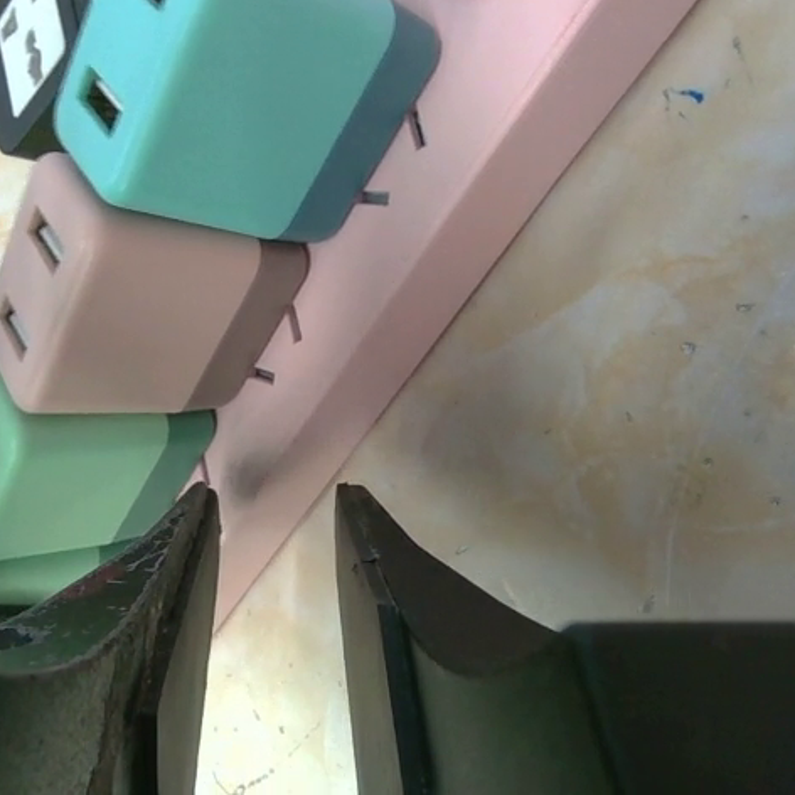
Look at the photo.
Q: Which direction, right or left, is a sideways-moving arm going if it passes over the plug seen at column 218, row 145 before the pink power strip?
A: right
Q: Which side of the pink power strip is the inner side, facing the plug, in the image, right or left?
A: left
